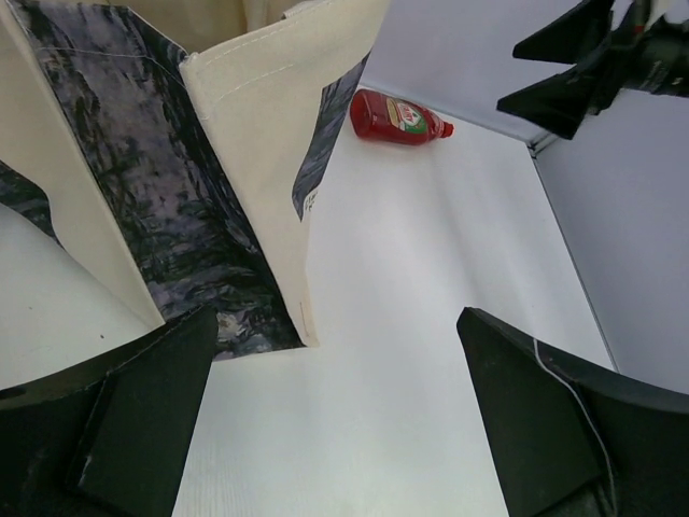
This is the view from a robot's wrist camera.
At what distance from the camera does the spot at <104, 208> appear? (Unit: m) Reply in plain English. The distance between the lens and the spot at <104, 208> is 0.311 m.
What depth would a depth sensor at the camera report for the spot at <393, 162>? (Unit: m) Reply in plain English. The spot at <393, 162> is at a depth of 0.698 m.
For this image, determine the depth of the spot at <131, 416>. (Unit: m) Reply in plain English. Measured from the camera, the spot at <131, 416> is 0.087 m away.
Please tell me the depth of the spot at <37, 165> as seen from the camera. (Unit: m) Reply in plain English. The spot at <37, 165> sits 0.305 m from the camera.
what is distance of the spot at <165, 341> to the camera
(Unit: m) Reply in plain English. Measured from the camera, the spot at <165, 341> is 0.105 m away.
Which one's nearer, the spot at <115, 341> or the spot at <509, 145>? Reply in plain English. Between the spot at <115, 341> and the spot at <509, 145>, the lens is nearest to the spot at <115, 341>.
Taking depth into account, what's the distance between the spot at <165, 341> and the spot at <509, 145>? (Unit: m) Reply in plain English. Straight-line distance, the spot at <165, 341> to the spot at <509, 145>: 0.969 m.
